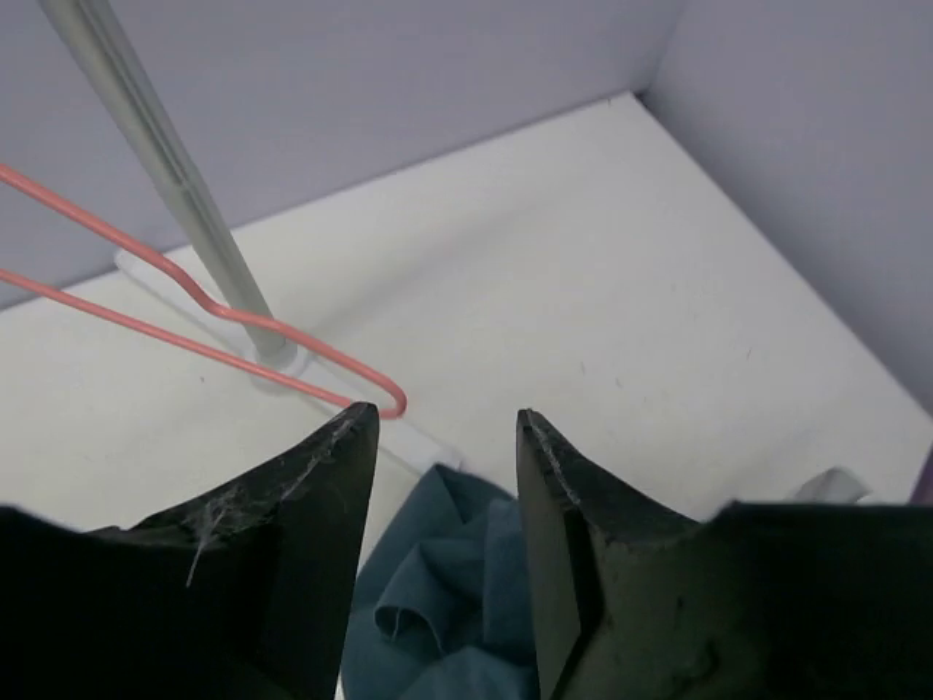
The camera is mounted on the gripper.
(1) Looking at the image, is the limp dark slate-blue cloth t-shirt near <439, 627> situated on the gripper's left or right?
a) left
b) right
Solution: a) left
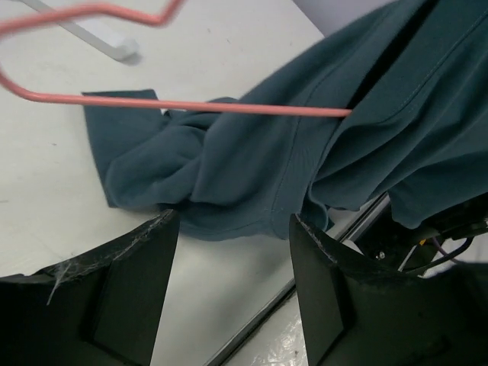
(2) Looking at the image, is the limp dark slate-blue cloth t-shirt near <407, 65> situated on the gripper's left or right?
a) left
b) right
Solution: b) right
